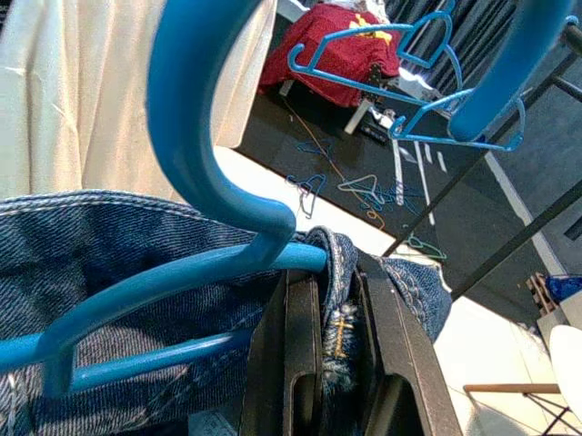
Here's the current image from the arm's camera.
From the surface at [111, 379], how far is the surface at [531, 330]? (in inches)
Roughly 73.0 inches in a straight line.
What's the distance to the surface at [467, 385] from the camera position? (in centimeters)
Looks like 113.1 centimeters.
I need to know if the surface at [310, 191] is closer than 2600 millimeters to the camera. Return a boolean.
true
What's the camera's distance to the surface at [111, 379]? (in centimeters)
I'd say 9.9 centimeters.
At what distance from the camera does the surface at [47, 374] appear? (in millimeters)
85 millimeters, roughly.
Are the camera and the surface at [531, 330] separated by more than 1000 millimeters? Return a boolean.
true
